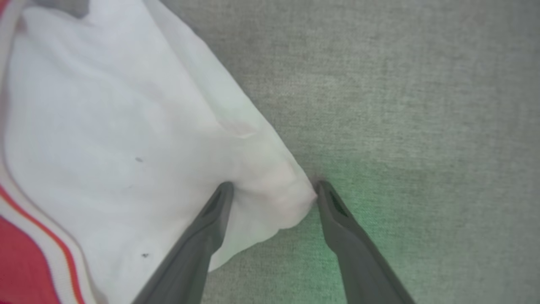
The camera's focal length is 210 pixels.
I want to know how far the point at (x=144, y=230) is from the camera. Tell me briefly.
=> Somewhere near 96 millimeters.
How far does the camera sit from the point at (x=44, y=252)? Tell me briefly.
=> Roughly 96 millimeters.
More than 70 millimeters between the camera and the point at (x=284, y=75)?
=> Yes.
